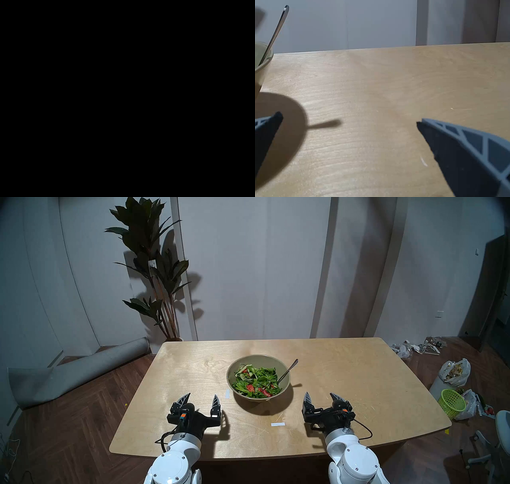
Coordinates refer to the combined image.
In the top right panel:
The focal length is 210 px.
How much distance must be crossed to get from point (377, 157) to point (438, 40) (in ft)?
5.562

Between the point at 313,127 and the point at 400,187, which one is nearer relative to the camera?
the point at 400,187

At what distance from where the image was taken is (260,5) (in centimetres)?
138.7

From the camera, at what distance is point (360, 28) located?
1.428 metres

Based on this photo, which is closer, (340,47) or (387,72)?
(387,72)

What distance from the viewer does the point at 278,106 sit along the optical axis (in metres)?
0.285

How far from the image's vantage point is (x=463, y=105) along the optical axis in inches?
11.65

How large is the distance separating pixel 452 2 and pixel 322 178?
1771 millimetres

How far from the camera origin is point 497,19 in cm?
173.9

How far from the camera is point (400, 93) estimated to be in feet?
1.072

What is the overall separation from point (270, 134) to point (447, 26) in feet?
5.963

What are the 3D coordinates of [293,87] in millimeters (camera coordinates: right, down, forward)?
(-150, -15, 341)

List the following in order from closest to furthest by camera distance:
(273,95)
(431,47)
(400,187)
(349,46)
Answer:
1. (400,187)
2. (273,95)
3. (431,47)
4. (349,46)

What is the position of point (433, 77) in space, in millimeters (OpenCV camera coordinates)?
(92, -34, 378)

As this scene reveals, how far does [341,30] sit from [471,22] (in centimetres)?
109.3

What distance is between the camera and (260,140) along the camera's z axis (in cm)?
9.1

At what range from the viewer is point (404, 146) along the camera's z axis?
226mm

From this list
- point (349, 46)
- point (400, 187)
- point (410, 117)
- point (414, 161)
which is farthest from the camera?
point (349, 46)

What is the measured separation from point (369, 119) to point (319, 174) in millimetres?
96

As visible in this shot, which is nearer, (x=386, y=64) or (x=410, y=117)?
(x=410, y=117)

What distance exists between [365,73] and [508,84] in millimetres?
245

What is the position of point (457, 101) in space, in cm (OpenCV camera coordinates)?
(10.7, 0.5, 30.9)

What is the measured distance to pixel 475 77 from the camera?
379 mm
